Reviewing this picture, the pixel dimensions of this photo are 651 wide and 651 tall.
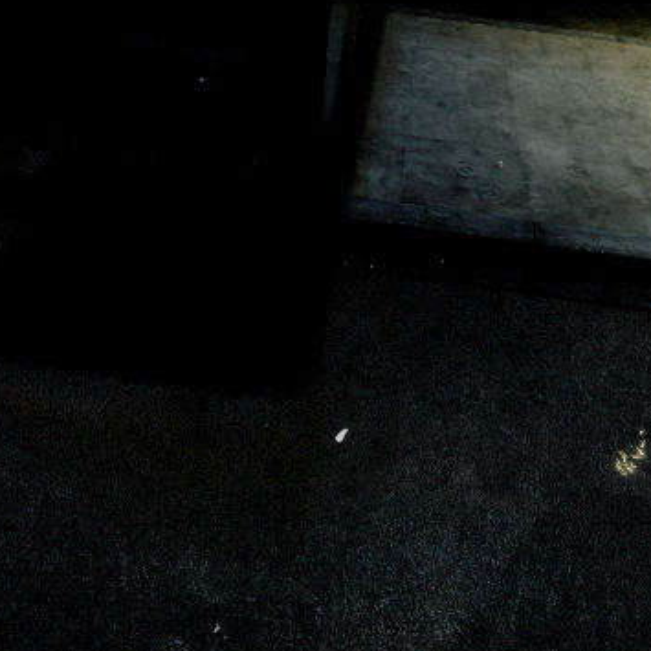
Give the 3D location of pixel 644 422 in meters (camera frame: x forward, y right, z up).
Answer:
(4.27, 2.36, -0.70)

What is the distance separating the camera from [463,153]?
241 inches

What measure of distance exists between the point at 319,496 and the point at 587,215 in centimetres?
376

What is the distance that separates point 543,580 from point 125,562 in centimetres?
241

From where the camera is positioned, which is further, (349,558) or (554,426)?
(554,426)

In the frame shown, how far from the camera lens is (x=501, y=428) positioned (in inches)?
164

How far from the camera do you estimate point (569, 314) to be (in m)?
4.97

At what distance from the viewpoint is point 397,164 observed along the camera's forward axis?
19.4 ft

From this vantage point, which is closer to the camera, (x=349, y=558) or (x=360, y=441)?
(x=349, y=558)

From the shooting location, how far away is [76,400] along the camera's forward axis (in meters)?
4.17

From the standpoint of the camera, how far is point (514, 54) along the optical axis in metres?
8.01

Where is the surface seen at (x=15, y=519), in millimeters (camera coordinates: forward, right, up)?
(3621, -1794, -1110)

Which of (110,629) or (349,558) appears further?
(349,558)

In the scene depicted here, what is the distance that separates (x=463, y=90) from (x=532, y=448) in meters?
4.89

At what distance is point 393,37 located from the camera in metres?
8.12

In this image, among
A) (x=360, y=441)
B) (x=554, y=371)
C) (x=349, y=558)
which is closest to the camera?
(x=349, y=558)

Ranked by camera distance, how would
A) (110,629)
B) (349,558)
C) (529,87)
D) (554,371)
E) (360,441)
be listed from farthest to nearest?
(529,87) > (554,371) > (360,441) > (349,558) > (110,629)

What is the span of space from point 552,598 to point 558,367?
1759mm

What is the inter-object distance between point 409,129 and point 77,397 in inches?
172

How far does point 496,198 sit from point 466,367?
6.50 ft

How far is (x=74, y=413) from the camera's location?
411 cm

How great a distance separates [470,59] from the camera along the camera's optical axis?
778 centimetres

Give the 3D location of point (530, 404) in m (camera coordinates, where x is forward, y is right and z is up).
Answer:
(4.33, 1.53, -0.57)
